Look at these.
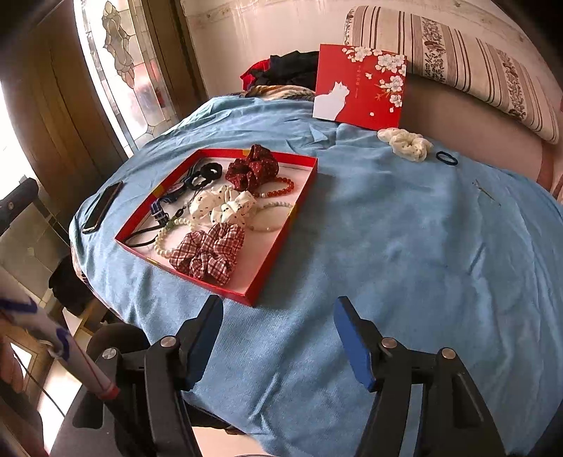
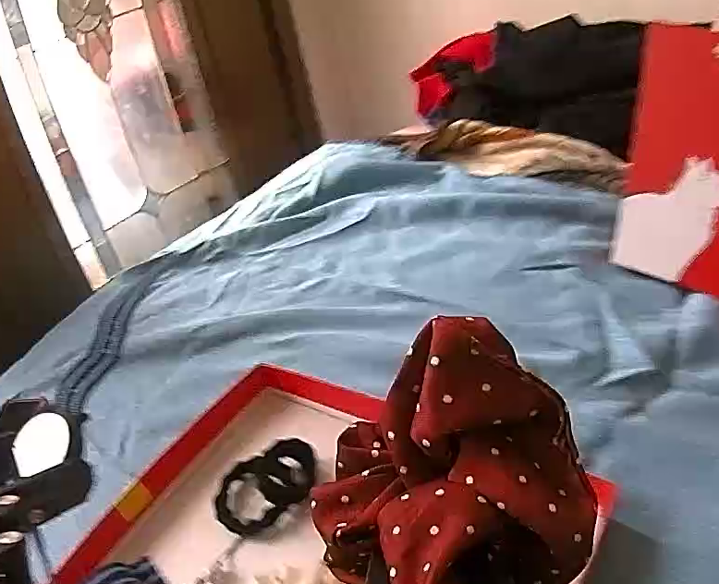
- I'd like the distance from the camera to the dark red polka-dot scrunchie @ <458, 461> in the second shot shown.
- The camera is 10 centimeters from the dark red polka-dot scrunchie @ <458, 461> in the second shot shown.
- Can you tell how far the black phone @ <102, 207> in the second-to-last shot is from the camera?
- Somewhere near 39 centimeters.
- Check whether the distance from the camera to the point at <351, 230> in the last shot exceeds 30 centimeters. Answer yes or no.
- Yes
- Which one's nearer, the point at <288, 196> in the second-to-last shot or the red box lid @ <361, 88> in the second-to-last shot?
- It's the point at <288, 196> in the second-to-last shot.
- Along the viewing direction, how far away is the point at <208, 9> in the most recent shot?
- The point at <208, 9> in the most recent shot sits about 100 centimeters away.
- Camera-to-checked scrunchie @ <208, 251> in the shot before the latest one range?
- About 24 centimeters.
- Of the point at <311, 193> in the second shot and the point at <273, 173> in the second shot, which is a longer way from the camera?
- The point at <273, 173> in the second shot.
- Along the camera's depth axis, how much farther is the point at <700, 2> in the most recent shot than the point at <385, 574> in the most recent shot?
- The point at <700, 2> in the most recent shot sits 53 centimeters further back.
